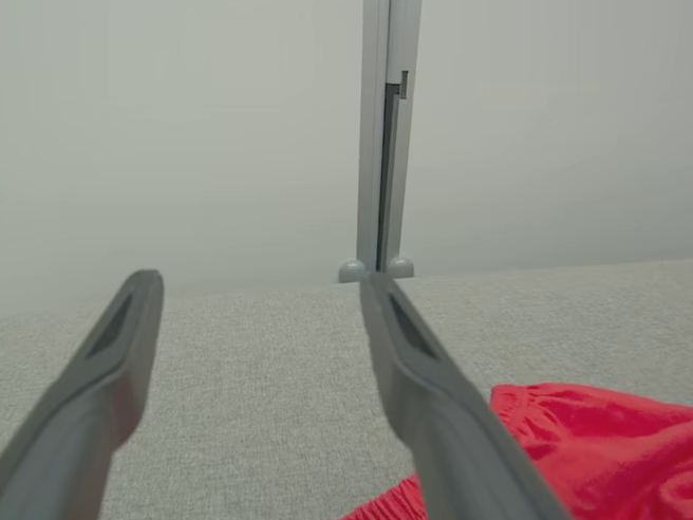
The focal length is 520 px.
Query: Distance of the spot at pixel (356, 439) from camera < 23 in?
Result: yep
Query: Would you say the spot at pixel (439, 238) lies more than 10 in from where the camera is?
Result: yep
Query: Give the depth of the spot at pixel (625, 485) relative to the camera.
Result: Depth: 8 in.
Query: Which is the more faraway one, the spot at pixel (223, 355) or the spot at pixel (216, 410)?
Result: The spot at pixel (223, 355) is the more distant one.
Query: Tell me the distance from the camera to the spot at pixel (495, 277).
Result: 19 in or so.
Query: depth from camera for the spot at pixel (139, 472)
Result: It's 11 in away.
